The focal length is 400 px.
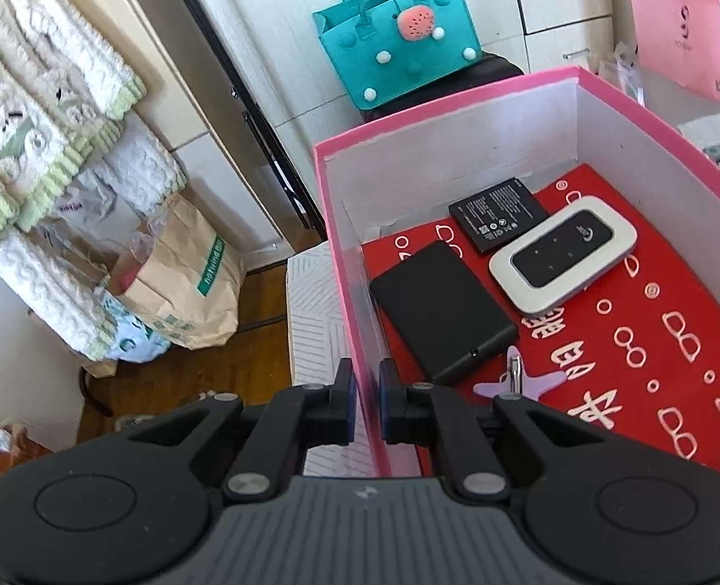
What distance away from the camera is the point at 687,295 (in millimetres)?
185

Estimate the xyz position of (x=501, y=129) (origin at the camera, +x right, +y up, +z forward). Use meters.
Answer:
(0.102, 0.117, 0.260)

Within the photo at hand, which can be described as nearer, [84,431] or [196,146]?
[196,146]

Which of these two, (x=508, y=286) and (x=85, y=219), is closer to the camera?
(x=508, y=286)

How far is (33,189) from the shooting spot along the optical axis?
0.526 m

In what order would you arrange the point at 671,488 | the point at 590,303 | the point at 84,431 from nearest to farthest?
1. the point at 671,488
2. the point at 590,303
3. the point at 84,431

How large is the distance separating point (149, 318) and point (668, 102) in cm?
152.6

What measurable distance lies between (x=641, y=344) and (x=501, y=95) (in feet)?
0.612

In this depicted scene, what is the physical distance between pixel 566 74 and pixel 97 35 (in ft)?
3.053

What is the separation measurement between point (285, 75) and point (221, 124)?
0.308m

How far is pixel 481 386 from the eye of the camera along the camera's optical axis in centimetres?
21.6

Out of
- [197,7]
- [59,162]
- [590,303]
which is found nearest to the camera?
[590,303]

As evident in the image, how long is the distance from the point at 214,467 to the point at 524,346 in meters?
0.197

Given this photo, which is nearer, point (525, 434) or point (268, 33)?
point (525, 434)

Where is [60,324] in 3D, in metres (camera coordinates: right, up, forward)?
(-0.597, -0.072, 0.635)

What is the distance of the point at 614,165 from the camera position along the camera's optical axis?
0.238 meters

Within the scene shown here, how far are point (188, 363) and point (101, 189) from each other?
24.64 inches

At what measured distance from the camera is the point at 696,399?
152mm

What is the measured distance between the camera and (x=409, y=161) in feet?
0.889

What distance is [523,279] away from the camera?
0.238 m

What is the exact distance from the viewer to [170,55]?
0.811m

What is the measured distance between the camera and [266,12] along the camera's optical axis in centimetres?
70.1

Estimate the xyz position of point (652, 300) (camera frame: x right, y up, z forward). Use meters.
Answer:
(0.178, -0.007, 0.197)
